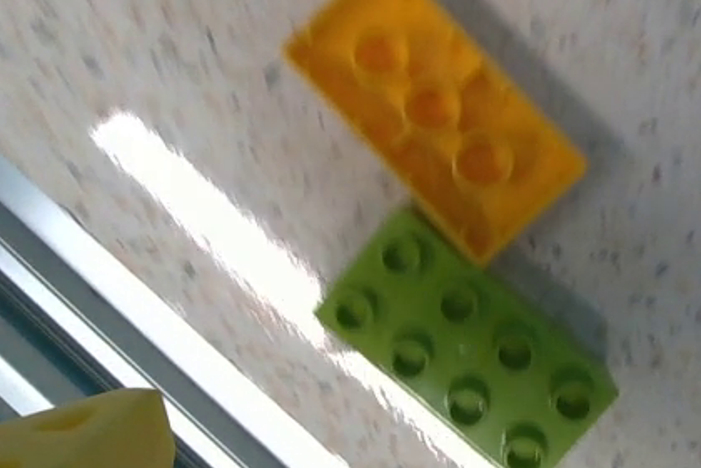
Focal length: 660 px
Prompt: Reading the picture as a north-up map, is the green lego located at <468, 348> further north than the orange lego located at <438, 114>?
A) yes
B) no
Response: B

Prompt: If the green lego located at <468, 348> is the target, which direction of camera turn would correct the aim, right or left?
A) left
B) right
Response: B

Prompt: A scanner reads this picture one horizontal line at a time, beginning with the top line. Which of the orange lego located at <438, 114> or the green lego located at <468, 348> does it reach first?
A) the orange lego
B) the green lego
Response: A

